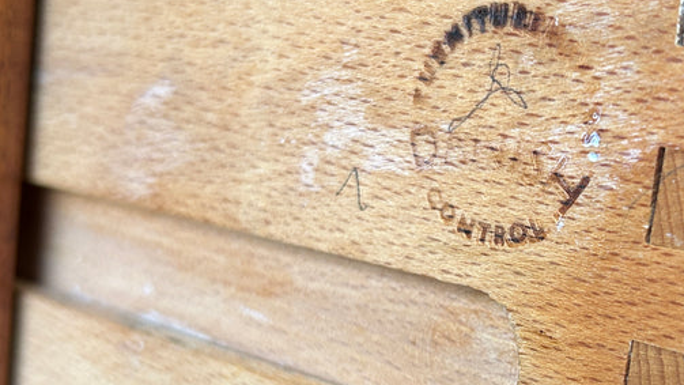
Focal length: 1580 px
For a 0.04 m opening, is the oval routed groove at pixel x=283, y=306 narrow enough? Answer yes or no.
yes

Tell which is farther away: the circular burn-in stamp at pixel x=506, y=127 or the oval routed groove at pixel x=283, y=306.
oval routed groove

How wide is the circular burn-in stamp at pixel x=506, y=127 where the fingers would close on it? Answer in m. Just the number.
0.029

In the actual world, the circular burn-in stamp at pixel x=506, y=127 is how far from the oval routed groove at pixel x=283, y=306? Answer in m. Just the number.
0.050

